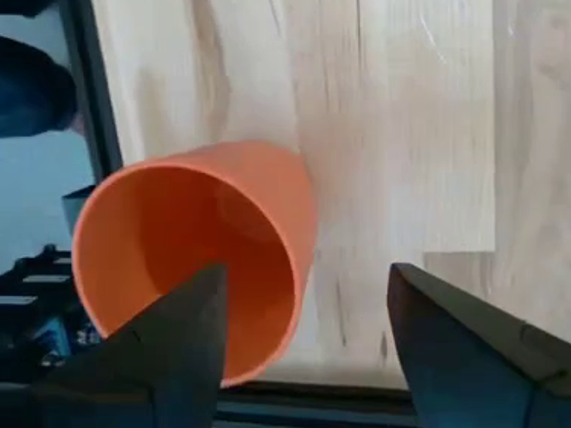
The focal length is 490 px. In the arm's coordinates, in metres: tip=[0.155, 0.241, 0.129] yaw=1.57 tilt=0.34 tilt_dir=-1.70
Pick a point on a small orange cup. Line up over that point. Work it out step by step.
Small orange cup: pixel (213, 204)
Spot straight below the gripper: (383, 158)
Error right in the picture ≈ -0.080 m
Error up in the picture ≈ -0.025 m
Picture right, in the arm's axes = (cos(yaw), sin(yaw)) = (cos(1.57), sin(1.57)) = (0.001, 1.000)
Picture up, in the arm's axes = (-sin(yaw), cos(yaw)) = (-1.000, 0.001)
Move = error right × picture right + error up × picture up = -0.080 × (0.001, 1.000) + (-0.025) × (-1.000, 0.001) = (0.025, -0.080) m
New position = tip + move = (0.155, 0.241) + (0.025, -0.080) = (0.180, 0.161) m
Length of the move = √(0.025² + (-0.080)²) = 0.084 m
Lined up before moving (within 0.02 m)? 0.084 ≥ 0.02, so no
